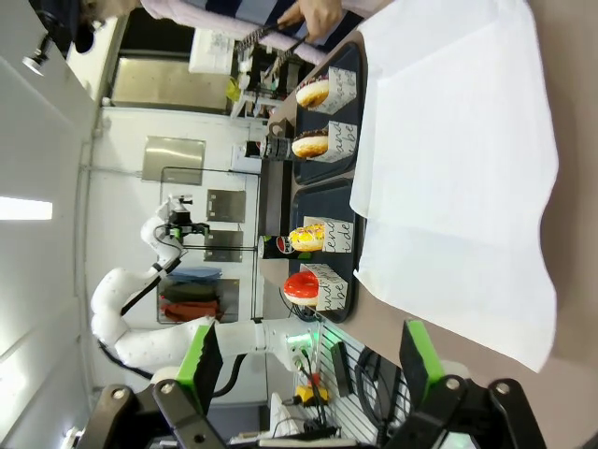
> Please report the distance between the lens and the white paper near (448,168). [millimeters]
Roughly 338 millimeters.
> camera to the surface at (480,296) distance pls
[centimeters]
Roughly 29 centimeters.
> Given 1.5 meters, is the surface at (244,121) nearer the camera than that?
No.
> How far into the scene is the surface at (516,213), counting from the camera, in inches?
Roughly 10 inches.
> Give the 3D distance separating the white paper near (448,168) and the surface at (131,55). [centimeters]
Roughly 429 centimeters.
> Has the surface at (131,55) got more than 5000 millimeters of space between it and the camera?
No.
